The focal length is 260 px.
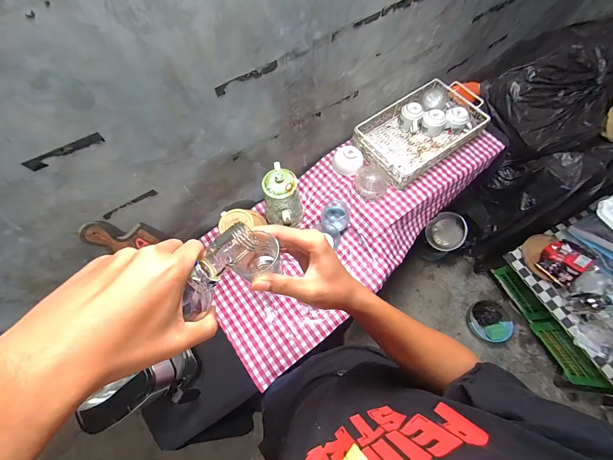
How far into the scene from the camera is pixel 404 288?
1493mm

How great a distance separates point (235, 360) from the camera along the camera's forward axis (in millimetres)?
742

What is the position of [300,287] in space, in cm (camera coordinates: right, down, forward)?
(-0.6, 5.5, 24.9)

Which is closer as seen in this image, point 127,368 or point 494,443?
point 127,368

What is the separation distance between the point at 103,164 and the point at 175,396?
1.667 feet

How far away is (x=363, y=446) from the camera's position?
0.252 m

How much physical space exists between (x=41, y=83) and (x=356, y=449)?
608 millimetres

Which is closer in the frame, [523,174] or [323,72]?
[323,72]

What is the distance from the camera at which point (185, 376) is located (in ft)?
2.168

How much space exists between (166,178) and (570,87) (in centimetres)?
126.1

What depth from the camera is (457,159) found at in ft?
3.047

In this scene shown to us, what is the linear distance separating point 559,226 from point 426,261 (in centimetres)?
61.5

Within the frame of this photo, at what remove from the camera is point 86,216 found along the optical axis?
1.867 feet

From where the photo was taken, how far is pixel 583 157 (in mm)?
898

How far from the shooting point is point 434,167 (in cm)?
90.5

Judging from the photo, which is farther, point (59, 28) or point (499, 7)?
point (499, 7)

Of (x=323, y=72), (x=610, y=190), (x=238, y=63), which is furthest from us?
(x=610, y=190)

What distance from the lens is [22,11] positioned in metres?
0.307

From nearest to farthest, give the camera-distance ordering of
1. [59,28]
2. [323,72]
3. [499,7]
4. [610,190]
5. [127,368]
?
[127,368]
[59,28]
[323,72]
[499,7]
[610,190]

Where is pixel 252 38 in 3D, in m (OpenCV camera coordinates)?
(-0.102, -0.363, 0.490)

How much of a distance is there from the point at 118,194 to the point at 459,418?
2.335ft

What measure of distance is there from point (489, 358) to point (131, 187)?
5.966 feet

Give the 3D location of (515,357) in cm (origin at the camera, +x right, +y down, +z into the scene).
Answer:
(113.0, 68.9, 139.7)
